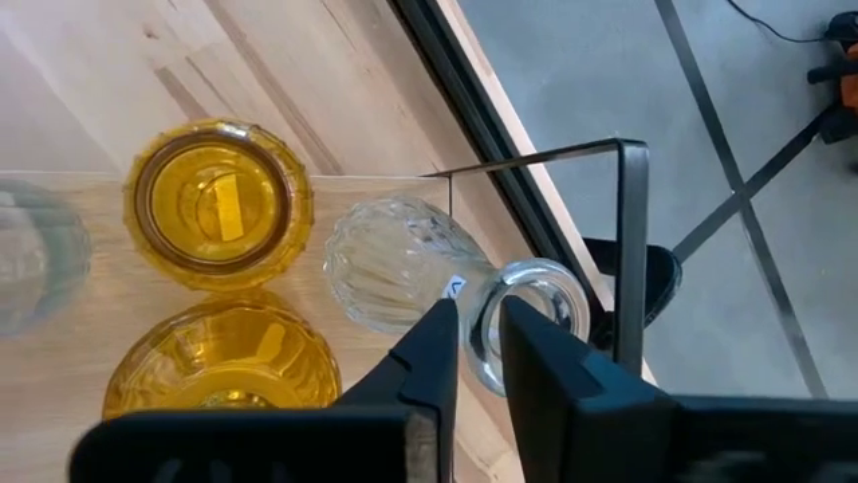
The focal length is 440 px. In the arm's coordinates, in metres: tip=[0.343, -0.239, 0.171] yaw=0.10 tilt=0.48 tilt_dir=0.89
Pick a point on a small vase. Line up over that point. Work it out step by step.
Small vase: pixel (406, 260)
Where the gripper would land: (474, 314)
Offset right in the picture ≈ -0.008 m
Offset up in the picture ≈ 0.012 m
Picture right, in the arm's axes = (cos(yaw), sin(yaw)) = (cos(0.10), sin(0.10)) = (0.995, 0.100)
Picture up, in the arm's axes = (-sin(yaw), cos(yaw)) = (-0.100, 0.995)
Move = offset right × picture right + offset up × picture up = -0.008 × (0.995, 0.100) + 0.012 × (-0.100, 0.995) = (-0.009, 0.011) m
New position = tip + move = (0.343, -0.239) + (-0.009, 0.011) = (0.334, -0.228) m
Length of the move = √((-0.009)² + 0.011²) = 0.014 m
Lined up already (within 0.02 m)? 0.014 < 0.02, so yes
